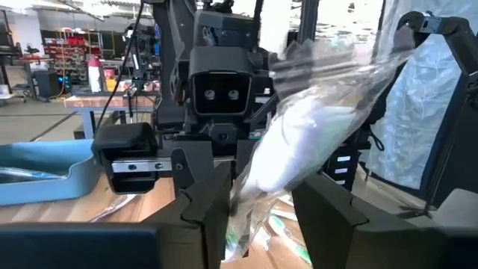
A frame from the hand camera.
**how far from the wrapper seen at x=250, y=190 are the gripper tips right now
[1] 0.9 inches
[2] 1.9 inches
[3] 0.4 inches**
1

